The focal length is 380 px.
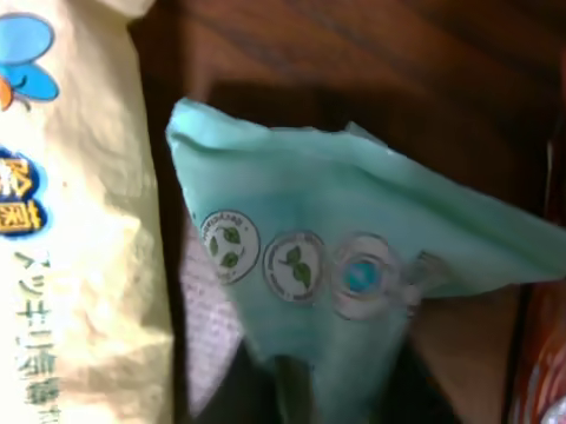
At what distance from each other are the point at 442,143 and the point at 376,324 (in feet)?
0.167

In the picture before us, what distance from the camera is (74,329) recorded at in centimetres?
8.8

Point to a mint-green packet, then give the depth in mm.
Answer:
(347, 224), 74 mm

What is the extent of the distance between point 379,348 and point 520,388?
0.052m

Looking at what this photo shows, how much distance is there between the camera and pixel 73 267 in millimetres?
85

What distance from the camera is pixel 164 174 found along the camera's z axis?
0.102 metres

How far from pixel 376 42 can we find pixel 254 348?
0.244 feet

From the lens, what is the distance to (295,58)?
0.093 m

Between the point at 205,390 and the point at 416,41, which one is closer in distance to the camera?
the point at 416,41

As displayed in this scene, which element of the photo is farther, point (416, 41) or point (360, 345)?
point (416, 41)

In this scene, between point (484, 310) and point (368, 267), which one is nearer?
point (368, 267)

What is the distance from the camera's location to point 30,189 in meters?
0.077

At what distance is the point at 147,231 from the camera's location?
0.092m

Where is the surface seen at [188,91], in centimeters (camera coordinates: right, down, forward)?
(-2.4, -3.1, 9.8)

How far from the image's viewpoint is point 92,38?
0.074m

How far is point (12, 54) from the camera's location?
6.9cm

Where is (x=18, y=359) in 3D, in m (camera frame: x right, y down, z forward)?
(-0.057, 0.032, 0.086)

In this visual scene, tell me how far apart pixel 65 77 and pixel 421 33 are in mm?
77
